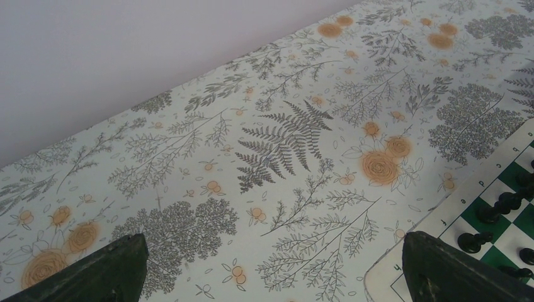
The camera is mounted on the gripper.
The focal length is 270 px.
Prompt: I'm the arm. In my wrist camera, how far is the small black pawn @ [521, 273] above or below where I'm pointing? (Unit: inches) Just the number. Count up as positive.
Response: -5.4

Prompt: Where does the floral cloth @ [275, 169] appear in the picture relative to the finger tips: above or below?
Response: above

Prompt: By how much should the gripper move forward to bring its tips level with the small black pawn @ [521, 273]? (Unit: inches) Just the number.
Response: 4.4

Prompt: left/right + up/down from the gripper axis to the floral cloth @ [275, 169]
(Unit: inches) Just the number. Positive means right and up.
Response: (0.2, -3.3)

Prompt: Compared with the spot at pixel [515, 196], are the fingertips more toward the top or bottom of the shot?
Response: bottom

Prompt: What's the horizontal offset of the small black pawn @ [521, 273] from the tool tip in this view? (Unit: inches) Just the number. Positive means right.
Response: 9.1

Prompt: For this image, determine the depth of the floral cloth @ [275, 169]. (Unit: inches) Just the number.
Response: 12.6

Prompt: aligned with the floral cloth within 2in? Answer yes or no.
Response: no

